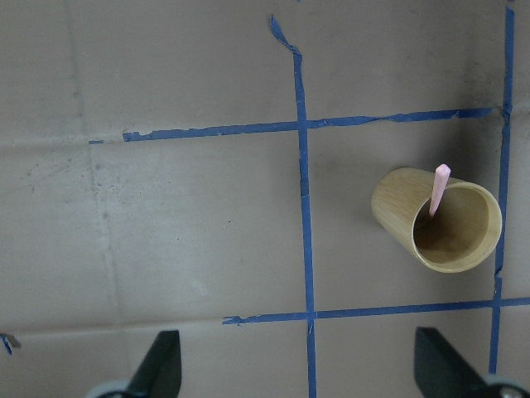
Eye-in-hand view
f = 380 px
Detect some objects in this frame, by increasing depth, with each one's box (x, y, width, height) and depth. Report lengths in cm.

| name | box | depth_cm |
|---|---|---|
| pink stick | [429, 164, 21, 54] | 24.7 |
| bamboo cup | [372, 167, 130, 106] | 38.2 |

